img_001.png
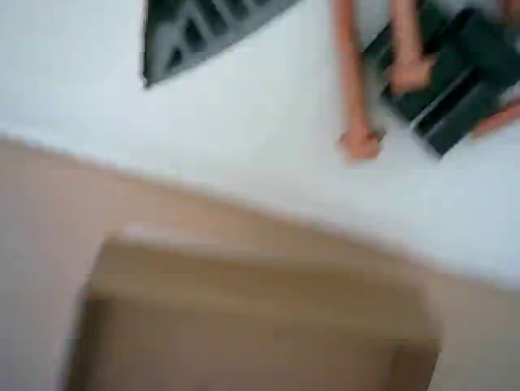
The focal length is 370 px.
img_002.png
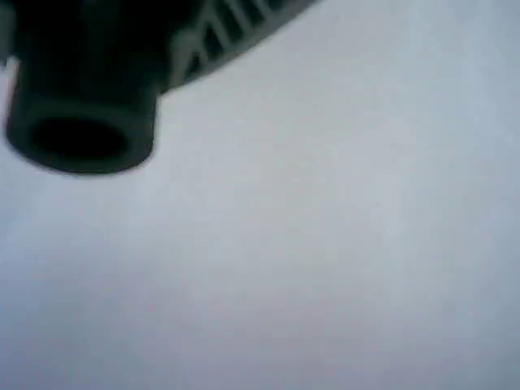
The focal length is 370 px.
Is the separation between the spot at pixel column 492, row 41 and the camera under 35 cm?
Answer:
Yep.
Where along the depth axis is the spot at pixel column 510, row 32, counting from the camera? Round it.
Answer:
Approximately 15 cm.
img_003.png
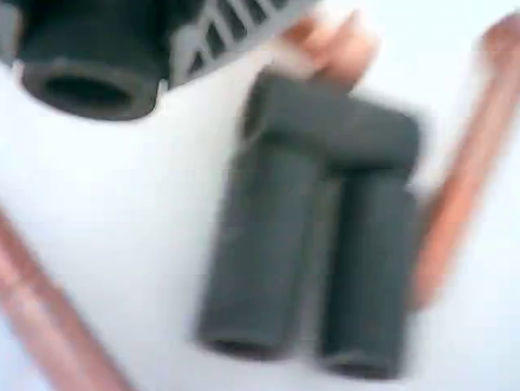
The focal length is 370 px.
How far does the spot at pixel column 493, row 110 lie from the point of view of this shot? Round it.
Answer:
It's roughly 15 cm from the lens.
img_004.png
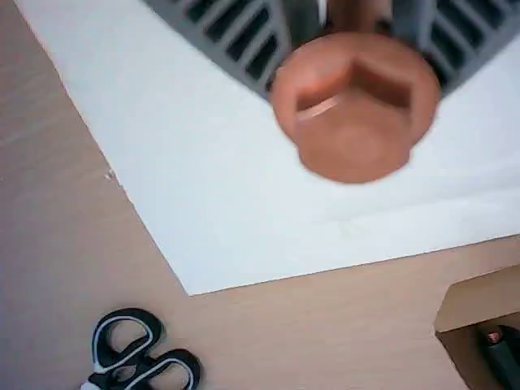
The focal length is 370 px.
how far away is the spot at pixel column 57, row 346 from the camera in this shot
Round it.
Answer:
It's 29 cm away.
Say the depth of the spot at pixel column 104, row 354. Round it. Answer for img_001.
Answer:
Estimated at 27 cm.
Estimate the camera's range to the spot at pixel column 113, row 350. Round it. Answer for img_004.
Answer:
Somewhere near 31 cm.
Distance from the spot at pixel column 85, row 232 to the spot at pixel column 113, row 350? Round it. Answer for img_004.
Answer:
Roughly 10 cm in a straight line.
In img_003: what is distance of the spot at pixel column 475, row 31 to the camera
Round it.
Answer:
About 14 cm.
